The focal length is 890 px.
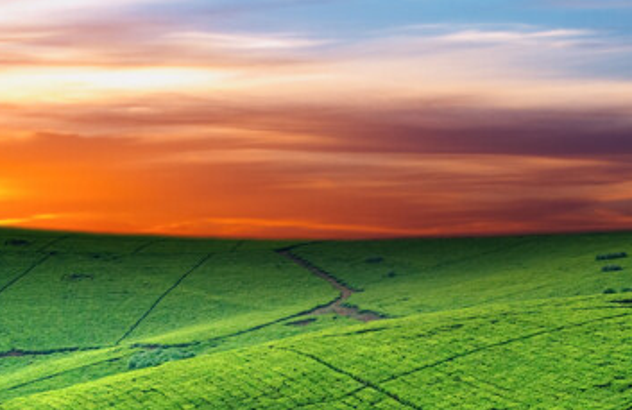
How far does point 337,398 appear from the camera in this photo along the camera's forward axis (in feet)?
239

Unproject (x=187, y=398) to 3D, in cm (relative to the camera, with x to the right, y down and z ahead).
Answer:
(-1091, 1648, 7648)

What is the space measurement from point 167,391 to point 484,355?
2810 cm

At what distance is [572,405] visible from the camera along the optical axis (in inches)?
2463

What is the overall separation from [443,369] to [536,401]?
1220cm

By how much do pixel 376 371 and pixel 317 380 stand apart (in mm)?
5218

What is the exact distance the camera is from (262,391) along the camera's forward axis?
3014 inches

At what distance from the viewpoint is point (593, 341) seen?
2995 inches

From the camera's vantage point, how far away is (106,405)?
255 feet

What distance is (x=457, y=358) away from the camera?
7781cm

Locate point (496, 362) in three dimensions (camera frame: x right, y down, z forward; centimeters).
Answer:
(1551, 1354, 7531)

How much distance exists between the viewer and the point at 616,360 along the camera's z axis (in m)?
69.8

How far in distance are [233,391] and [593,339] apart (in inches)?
1250

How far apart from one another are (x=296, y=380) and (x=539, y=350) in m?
21.5

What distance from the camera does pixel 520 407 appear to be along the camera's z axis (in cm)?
6444

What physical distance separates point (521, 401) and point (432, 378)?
10.2m

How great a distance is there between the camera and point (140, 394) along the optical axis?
261 ft

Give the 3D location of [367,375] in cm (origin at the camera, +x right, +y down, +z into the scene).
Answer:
(452, 1484, 7720)
